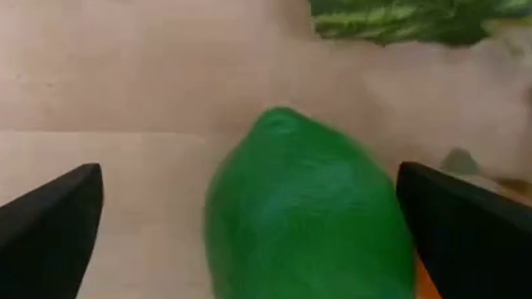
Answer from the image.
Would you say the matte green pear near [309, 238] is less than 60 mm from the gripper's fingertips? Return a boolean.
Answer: true
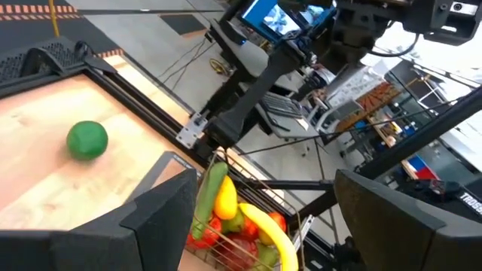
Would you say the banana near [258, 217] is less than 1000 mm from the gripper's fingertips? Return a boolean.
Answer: true
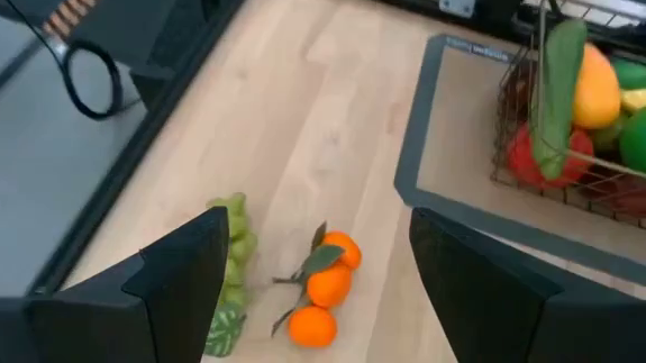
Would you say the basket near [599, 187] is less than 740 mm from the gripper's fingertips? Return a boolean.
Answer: true
